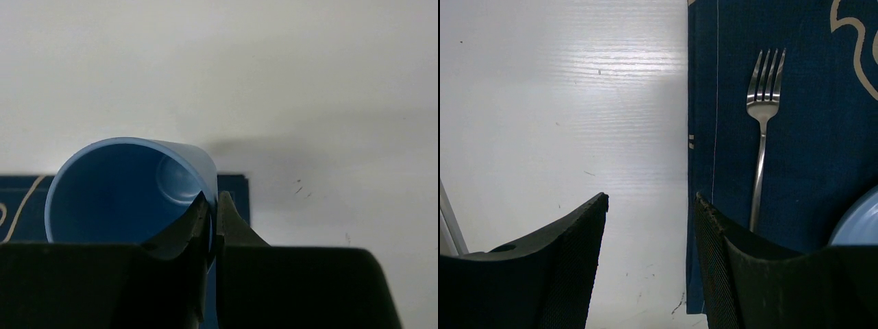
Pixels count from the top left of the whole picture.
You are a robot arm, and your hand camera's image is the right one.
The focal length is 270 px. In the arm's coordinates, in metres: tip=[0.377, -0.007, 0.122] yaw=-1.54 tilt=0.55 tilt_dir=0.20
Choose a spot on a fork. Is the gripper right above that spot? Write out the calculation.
Fork: at (762, 144)
Spot straight below the gripper: (664, 145)
Offset right in the image ≈ 0.086 m
Offset up in the image ≈ 0.006 m
Image right, in the arm's axes = (cos(yaw), sin(yaw)) = (cos(-1.54), sin(-1.54)) = (0.031, -1.000)
Image up, in the arm's axes = (-sin(yaw), cos(yaw)) = (1.000, 0.031)
Move = offset right · image right + offset up · image up = 0.086 · (0.031, -1.000) + 0.006 · (1.000, 0.031) = (0.009, -0.086) m
New position = tip + move = (0.377, -0.007) + (0.009, -0.086) = (0.386, -0.093) m
Length of the move = √(0.009² + (-0.086)²) = 0.086 m
Lined up (within 0.02 m)? 0.086 ≥ 0.02, so no
